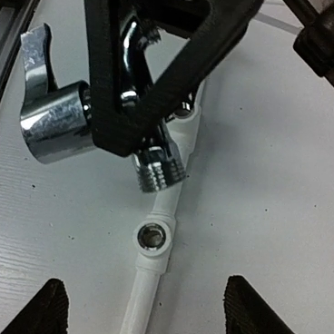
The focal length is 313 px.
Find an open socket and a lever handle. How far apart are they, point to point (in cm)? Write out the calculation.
Open socket: pixel (152, 235), depth ~ 30.8 cm
Lever handle: pixel (36, 56), depth ~ 14.0 cm
Difference across the image ~ 15.2 cm
Depth difference = 30.8 - 14.0 = 16.8 cm
Distance = sqrt(difference across the image**2 + depth difference**2) = sqrt(15.2**2 + 16.8**2) = 22.7 cm
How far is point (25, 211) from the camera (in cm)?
32.0
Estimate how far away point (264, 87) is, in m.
0.484
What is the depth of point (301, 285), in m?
0.364
